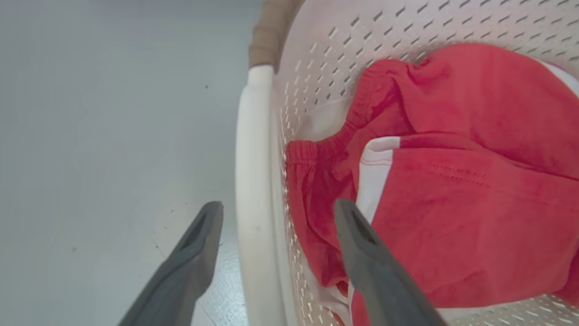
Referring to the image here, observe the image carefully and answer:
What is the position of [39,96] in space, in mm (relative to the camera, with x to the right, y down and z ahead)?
(-216, -57, 229)

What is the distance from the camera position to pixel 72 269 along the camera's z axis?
22.5cm

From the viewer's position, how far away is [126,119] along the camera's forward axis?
0.762 ft

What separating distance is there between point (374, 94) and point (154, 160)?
18.2cm

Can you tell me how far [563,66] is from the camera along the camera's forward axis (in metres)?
0.199

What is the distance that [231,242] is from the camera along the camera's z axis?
0.227 m

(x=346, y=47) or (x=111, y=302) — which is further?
(x=111, y=302)

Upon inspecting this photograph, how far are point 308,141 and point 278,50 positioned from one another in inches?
4.48

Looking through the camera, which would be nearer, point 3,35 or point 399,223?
point 399,223

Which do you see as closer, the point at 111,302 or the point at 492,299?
the point at 492,299

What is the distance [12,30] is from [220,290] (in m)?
0.292

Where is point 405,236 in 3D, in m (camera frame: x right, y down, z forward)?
(0.071, 0.045, 0.174)

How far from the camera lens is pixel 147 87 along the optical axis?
23.4 cm

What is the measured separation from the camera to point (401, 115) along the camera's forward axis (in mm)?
184

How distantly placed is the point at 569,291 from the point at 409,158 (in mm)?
165

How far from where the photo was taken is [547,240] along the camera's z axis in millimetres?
169

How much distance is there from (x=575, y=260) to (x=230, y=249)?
0.844 feet

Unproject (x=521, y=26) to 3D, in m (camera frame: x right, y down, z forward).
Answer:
(0.144, -0.085, 0.171)

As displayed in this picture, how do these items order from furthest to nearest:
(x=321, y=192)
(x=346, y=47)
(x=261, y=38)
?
1. (x=321, y=192)
2. (x=346, y=47)
3. (x=261, y=38)

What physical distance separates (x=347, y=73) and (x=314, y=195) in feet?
0.295

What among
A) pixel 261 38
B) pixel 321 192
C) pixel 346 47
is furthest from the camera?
pixel 321 192

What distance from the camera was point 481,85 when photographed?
18.1 cm

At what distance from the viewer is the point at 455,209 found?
6.55 inches
